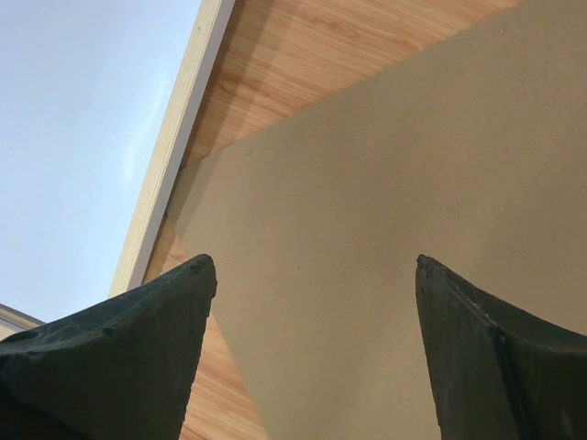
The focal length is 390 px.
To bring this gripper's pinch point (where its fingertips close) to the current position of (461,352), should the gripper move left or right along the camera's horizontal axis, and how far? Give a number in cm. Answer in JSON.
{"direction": "right", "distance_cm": 3.3}

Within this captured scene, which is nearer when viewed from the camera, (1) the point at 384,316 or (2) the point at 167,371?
(2) the point at 167,371

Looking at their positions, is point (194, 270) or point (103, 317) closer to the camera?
point (103, 317)

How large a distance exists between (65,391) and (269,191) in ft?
0.91

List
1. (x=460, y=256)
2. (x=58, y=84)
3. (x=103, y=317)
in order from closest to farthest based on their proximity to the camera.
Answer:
1. (x=103, y=317)
2. (x=460, y=256)
3. (x=58, y=84)

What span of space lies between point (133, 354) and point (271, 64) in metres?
0.30

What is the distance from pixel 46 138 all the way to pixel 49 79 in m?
0.05

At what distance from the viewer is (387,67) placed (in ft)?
1.06

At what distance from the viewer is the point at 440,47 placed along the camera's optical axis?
315mm

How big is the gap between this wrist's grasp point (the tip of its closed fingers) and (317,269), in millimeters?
188

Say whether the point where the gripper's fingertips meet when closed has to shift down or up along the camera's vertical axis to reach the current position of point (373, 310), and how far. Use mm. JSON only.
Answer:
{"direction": "down", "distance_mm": 59}

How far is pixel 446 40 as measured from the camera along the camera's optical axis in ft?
1.03

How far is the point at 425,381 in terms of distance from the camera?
321 mm

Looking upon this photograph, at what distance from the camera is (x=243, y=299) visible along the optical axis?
1.139 ft

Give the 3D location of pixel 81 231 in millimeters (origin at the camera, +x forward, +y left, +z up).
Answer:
(357, 184, -10)

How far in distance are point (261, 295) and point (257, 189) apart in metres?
0.09

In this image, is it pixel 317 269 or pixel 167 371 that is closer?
pixel 167 371

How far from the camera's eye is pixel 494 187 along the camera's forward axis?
308mm

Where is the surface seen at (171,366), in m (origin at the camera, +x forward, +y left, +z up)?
(0.114, 0.034, -0.041)

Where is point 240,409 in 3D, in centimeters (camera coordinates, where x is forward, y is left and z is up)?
(35.2, 4.6, -16.7)

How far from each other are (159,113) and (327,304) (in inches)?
8.32

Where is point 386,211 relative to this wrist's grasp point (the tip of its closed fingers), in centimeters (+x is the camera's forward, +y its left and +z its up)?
(17.5, -7.2, 2.4)

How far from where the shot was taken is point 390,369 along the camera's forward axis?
32.6 centimetres

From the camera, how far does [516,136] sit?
11.97 inches

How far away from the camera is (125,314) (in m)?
0.09

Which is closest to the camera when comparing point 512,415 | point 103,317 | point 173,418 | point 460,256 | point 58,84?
point 512,415

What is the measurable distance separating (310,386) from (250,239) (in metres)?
0.14
